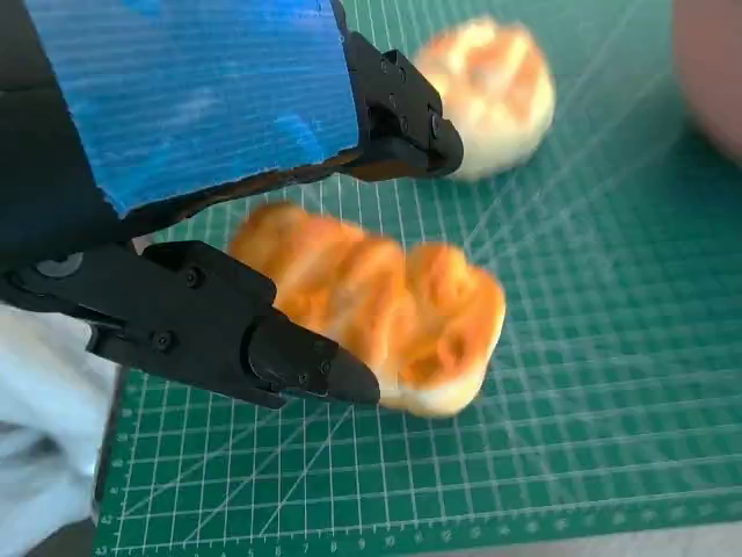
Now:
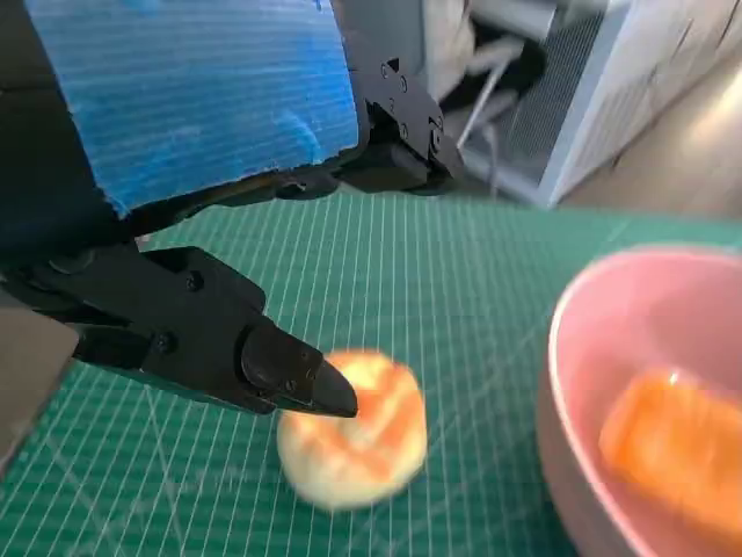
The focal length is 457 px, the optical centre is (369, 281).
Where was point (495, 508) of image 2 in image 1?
[634, 149]
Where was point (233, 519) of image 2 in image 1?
[379, 200]
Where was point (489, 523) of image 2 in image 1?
[628, 162]
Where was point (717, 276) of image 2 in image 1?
out of view
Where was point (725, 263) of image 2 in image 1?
out of view
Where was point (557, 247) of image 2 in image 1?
out of view
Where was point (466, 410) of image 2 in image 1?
[581, 81]
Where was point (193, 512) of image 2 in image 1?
[338, 202]
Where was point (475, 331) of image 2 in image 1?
[571, 17]
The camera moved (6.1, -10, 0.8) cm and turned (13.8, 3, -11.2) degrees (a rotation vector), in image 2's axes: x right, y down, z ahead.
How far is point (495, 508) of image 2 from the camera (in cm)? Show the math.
Match in image 1: (634, 149)
Lens distortion: small
Without the rotation = (634, 149) rotated by (-13.8, -3, 11.2) degrees = (606, 312)
Parallax in y = 312 - 508 = -196 px
Pixels from centre = 312 - 281 = 31 px
Depth = (focal length * move down - pixels from centre * move ahead) / parallax = (457 * (-10) - 31 * 0.8) / (-196) = (-4570 - 24.8) / (-196) = -4594.8 / (-196) = 23.4 cm
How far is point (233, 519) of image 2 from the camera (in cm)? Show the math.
Match in image 1: (379, 200)
Lens distortion: small
Without the rotation = (379, 200) rotated by (-13.8, -3, 11.2) degrees = (360, 311)
Parallax in y = 311 - 519 = -208 px
Pixels from centre = 311 - 281 = 30 px
Depth = (focal length * move down - pixels from centre * move ahead) / parallax = (457 * (-10) - 30 * 0.8) / (-208) = (-4570 - 24) / (-208) = -4594 / (-208) = 22.1 cm
